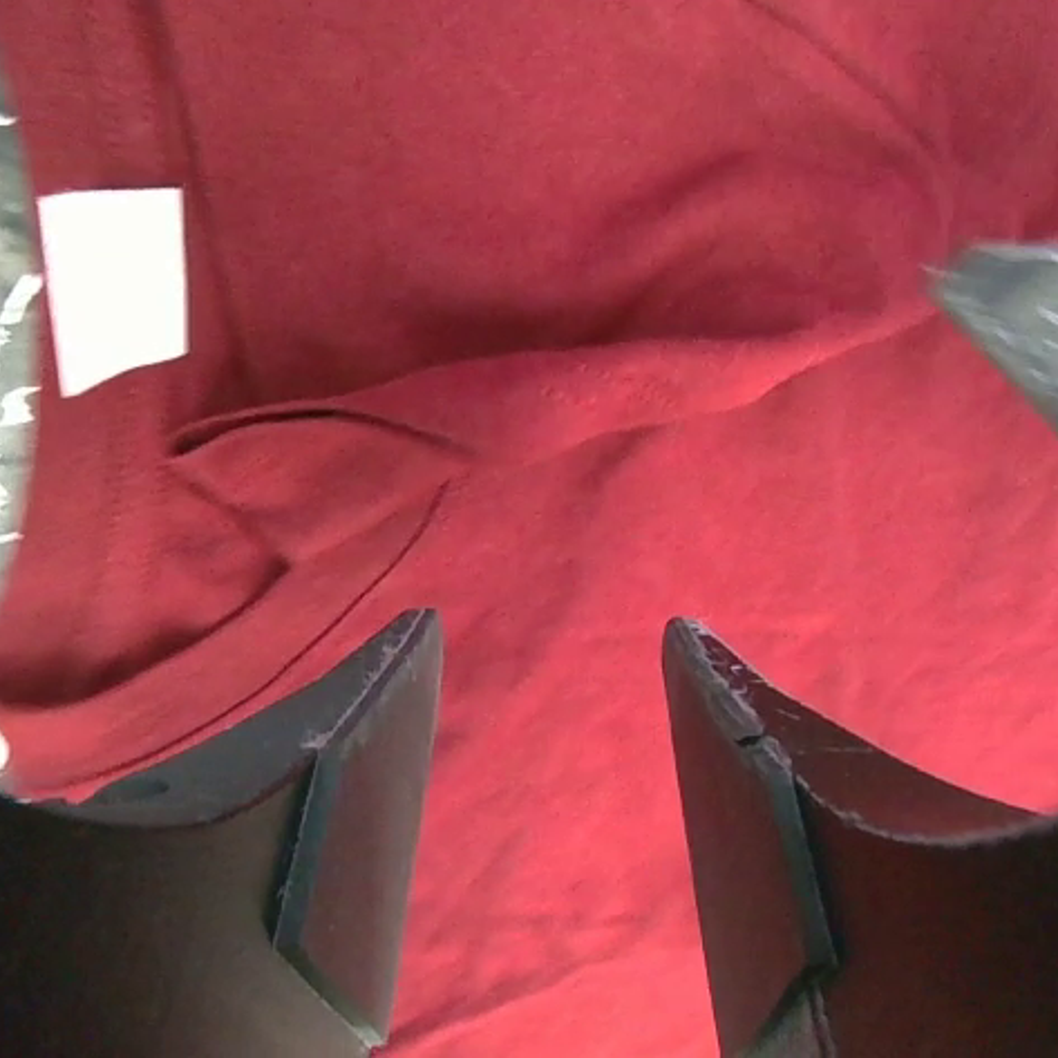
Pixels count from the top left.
<question>The white label at pixel x=115, y=242, length end to end? (in mm) A rough figure will do.</question>
<answer>33 mm</answer>
<question>how far between the maroon t-shirt at pixel x=571, y=354 and the white label at pixel x=115, y=242
(in mm) A rough figure will do.</question>
<answer>95 mm</answer>
<question>Which one is closer up, the white label at pixel x=115, y=242 or the maroon t-shirt?</question>
<answer>the white label</answer>
